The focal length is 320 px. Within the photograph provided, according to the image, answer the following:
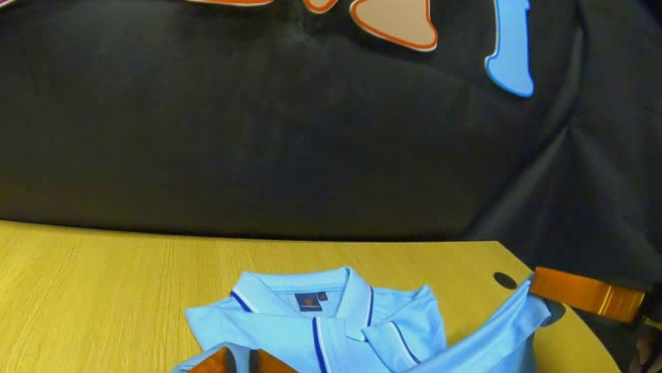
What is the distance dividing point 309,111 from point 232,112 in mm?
89

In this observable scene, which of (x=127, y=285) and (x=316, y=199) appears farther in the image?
(x=316, y=199)

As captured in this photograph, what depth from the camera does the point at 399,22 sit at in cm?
34.3

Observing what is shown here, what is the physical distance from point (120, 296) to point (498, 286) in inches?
21.25

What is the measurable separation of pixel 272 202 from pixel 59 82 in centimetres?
30.4

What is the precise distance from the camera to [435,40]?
0.371 metres

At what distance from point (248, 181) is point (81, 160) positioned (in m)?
0.202

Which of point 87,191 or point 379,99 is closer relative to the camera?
point 87,191

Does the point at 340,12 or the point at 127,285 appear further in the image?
the point at 340,12

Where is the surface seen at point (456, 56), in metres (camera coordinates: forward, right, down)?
(0.395, 0.191, -0.209)

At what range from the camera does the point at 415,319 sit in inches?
12.28

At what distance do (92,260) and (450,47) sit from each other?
21.57 inches

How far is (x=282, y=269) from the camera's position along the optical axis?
0.369m

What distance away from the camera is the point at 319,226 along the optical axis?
1.478ft

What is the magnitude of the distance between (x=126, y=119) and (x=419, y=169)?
398 millimetres

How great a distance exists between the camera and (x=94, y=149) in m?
0.273

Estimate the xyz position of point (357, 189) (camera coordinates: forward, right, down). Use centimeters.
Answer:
(44.2, 3.7, 0.5)

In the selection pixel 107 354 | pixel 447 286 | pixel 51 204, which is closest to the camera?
pixel 107 354

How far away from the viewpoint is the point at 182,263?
317 millimetres

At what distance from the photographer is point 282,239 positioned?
1.437 feet

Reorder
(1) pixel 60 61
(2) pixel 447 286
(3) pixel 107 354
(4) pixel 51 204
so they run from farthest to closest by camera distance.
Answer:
(2) pixel 447 286
(4) pixel 51 204
(1) pixel 60 61
(3) pixel 107 354

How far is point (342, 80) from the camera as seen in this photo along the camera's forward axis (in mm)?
353

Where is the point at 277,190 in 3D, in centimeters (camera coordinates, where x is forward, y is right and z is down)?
(39.5, -6.6, 0.6)
